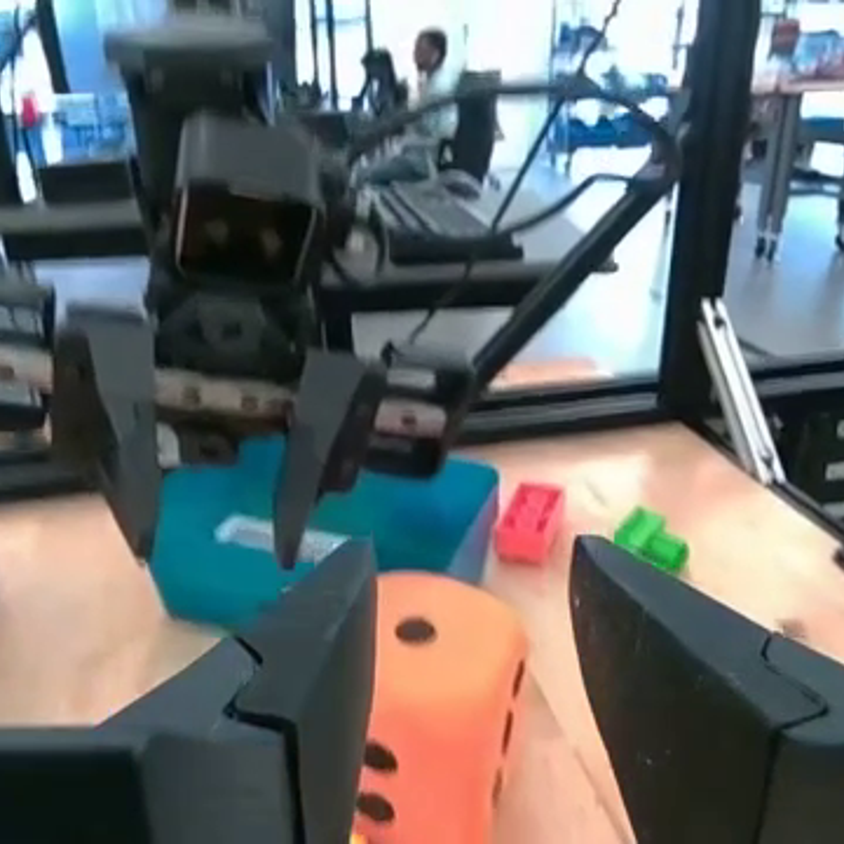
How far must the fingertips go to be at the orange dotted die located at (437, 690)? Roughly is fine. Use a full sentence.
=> The orange dotted die located at (437, 690) lies roughly 17 centimetres from the fingertips.
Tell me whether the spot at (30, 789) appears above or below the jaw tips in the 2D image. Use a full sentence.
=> In the 2D image, the spot at (30, 789) is below the jaw tips.
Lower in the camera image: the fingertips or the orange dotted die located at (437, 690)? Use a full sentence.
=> The orange dotted die located at (437, 690) is lower in the camera image.
